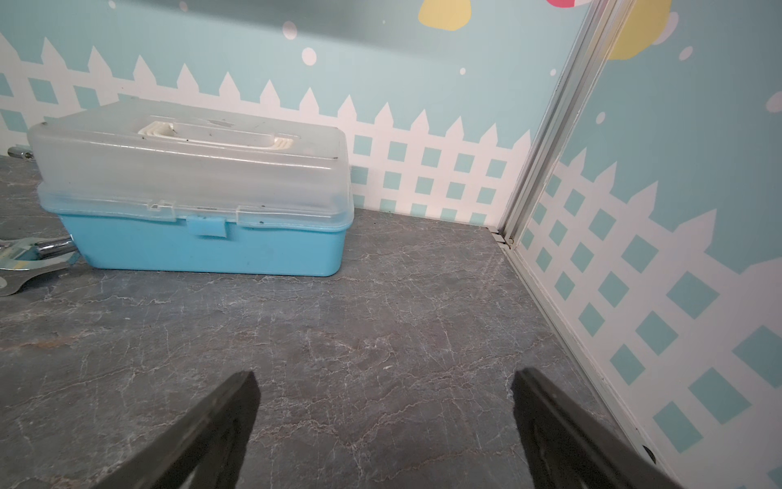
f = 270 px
To reach the storage box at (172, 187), the hand has to go left.
The scene depth at the storage box is 250 millimeters.
